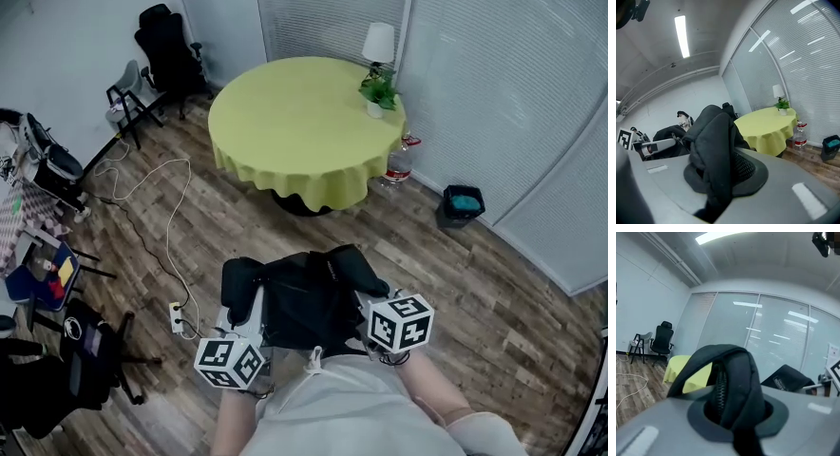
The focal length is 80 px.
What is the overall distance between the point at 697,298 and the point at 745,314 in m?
1.717

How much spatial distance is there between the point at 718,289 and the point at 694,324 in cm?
119.0

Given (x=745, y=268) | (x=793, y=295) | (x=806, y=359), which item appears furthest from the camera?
(x=745, y=268)

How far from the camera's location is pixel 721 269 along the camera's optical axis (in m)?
2.184

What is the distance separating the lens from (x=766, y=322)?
1.442 meters

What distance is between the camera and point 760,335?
1.440 meters

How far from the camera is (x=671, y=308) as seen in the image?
2180 millimetres

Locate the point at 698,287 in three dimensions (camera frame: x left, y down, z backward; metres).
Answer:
(1.071, -1.999, -2.394)

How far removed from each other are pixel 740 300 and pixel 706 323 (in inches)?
39.61

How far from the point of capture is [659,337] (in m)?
2.012

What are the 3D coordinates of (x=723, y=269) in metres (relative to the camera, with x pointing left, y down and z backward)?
(0.195, -2.540, -2.140)

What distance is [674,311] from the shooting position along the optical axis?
89.53 inches

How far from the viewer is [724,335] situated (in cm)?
170.5

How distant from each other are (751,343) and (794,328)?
902 mm

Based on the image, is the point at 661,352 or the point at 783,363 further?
the point at 661,352

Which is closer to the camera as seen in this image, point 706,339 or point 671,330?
point 706,339

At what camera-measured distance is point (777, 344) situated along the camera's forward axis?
1.308 metres

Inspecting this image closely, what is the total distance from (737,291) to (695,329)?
1481 millimetres

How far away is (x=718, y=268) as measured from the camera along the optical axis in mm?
2254

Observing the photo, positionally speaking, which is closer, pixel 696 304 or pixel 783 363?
pixel 783 363

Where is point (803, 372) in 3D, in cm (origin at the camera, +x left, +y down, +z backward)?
(-133.7, 52.5, -105.1)

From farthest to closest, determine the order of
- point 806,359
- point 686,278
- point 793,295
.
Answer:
1. point 686,278
2. point 793,295
3. point 806,359

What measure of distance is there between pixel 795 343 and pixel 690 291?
11.638 feet
